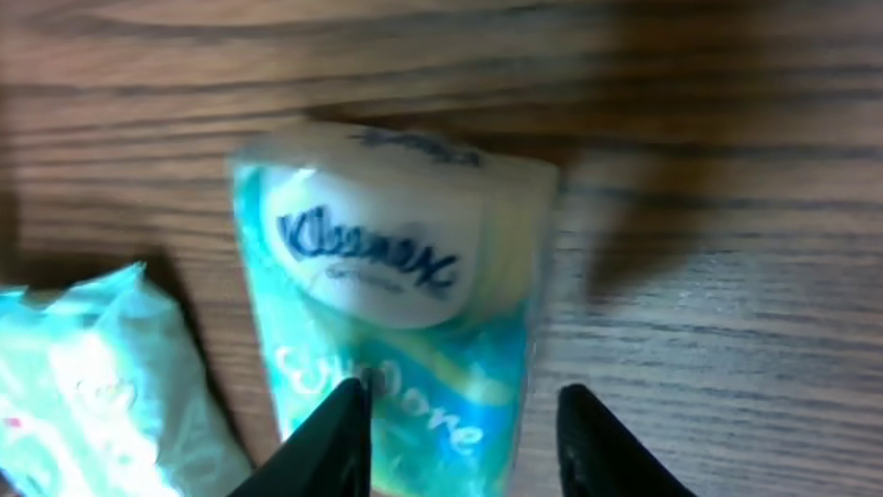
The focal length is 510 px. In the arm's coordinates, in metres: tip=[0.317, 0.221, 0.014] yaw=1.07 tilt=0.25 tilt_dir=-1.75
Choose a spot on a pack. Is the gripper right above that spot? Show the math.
Pack: pixel (392, 302)
Where the gripper would land: (480, 407)
Gap right in the picture: about -0.015 m
Gap up in the picture: about 0.023 m
Picture right, in the arm's axes = (cos(yaw), sin(yaw)) = (cos(1.07), sin(1.07)) = (0.480, 0.877)
Picture up, in the arm's axes = (-sin(yaw), cos(yaw)) = (-0.877, 0.480)
Move = gap right * picture right + gap up * picture up = -0.015 * (0.480, 0.877) + 0.023 * (-0.877, 0.480) = (-0.027, -0.002) m
New position = tip + move = (0.317, 0.221) + (-0.027, -0.002) = (0.290, 0.219) m
Distance to move = sqrt((-0.027)^2 + (-0.002)^2) = 0.027 m
Lined up (within 0.02 m)? 0.027 >= 0.02, so no
